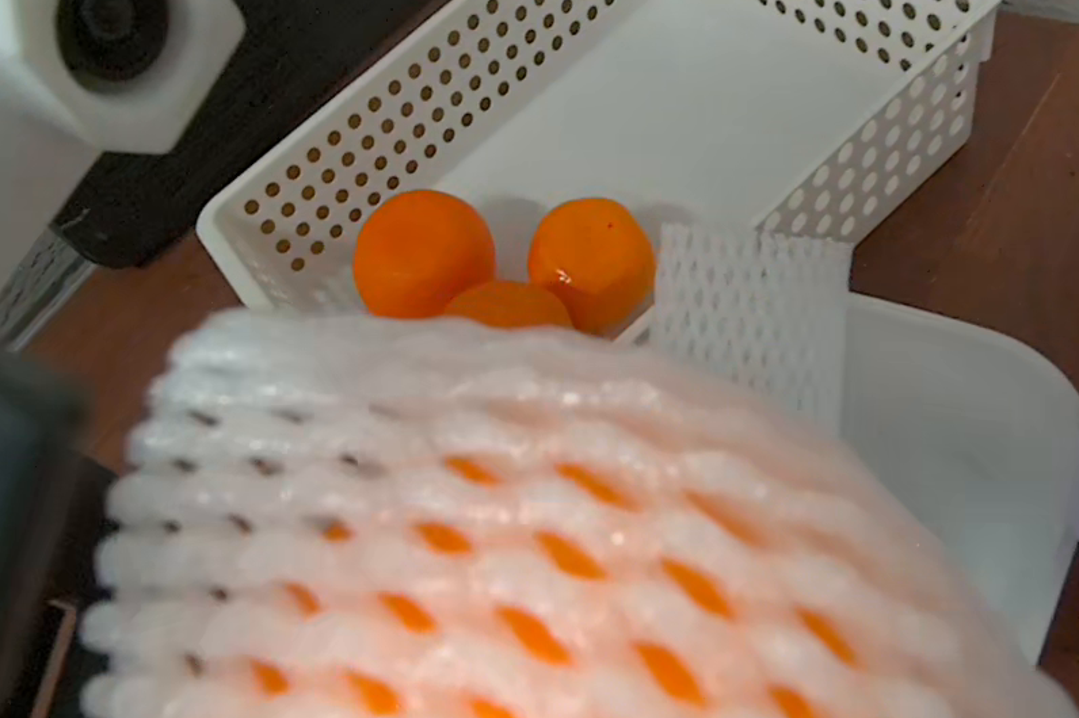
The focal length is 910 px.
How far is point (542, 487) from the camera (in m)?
0.076
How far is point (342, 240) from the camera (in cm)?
54.5
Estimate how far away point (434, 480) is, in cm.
7.8
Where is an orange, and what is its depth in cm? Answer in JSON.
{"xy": [423, 243], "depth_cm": 45.6}
